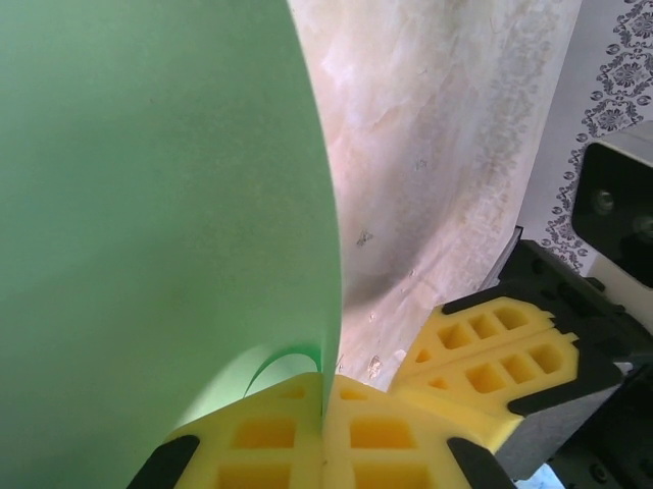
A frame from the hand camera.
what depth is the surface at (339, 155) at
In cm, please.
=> Close to 13cm.
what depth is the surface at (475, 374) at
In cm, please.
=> Close to 13cm.
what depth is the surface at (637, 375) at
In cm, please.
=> Close to 13cm.
